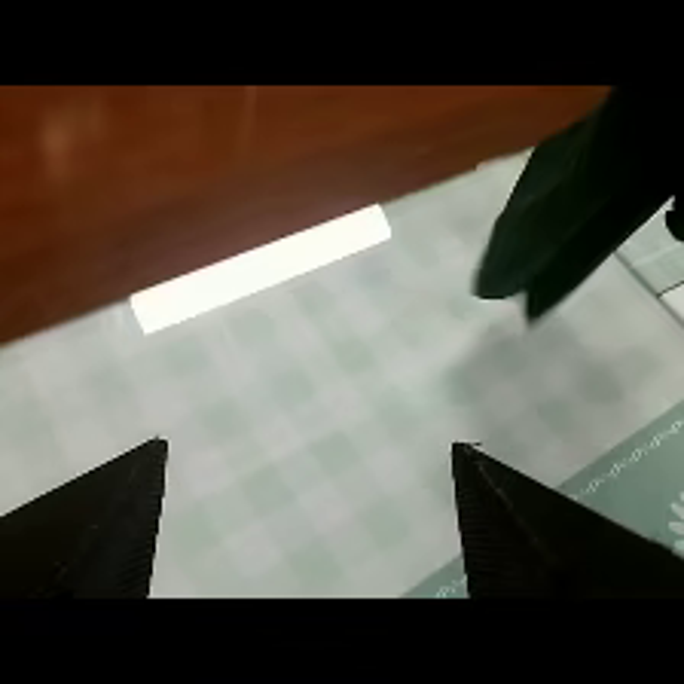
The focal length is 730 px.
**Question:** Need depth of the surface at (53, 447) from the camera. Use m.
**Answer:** 0.634 meters.

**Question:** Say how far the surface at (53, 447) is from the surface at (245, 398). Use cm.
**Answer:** 17.7 centimeters.

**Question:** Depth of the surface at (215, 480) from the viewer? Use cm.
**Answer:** 64.9 centimeters.

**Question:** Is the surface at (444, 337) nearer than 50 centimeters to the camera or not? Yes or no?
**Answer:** No.

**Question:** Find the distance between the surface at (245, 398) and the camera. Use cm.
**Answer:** 69.8 centimeters.

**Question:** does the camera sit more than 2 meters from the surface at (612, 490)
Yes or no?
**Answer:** No.

